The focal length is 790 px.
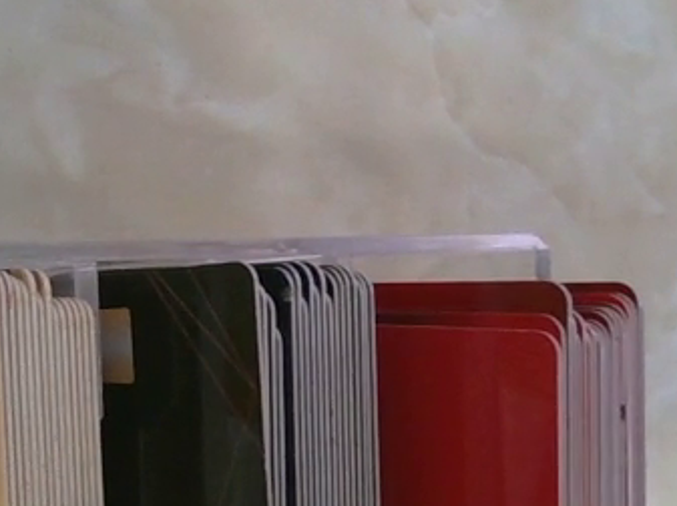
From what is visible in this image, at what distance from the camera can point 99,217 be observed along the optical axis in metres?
0.15

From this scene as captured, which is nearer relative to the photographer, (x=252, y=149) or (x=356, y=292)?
(x=356, y=292)

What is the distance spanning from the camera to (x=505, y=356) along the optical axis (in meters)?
0.10

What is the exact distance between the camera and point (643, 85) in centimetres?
21.7

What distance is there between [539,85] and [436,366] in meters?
0.12

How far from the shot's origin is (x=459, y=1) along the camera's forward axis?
0.631 feet

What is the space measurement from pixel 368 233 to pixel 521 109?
5.2 cm

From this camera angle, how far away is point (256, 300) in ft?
0.30

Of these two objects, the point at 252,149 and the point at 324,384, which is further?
the point at 252,149

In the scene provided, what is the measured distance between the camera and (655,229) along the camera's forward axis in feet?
0.71

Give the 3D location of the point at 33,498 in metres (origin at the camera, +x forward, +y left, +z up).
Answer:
(0.090, 0.036, -0.029)

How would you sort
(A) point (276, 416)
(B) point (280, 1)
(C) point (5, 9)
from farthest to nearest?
1. (B) point (280, 1)
2. (C) point (5, 9)
3. (A) point (276, 416)

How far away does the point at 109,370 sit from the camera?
3.91 inches

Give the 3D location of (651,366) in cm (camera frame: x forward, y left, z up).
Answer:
(21.5, -8.5, -3.1)

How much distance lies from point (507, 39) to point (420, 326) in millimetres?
117

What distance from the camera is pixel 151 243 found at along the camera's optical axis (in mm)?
159

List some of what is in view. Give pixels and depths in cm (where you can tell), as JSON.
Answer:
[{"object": "credit cards", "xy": [465, 450], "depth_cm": 9.9}, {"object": "clear rack", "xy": [141, 254]}]
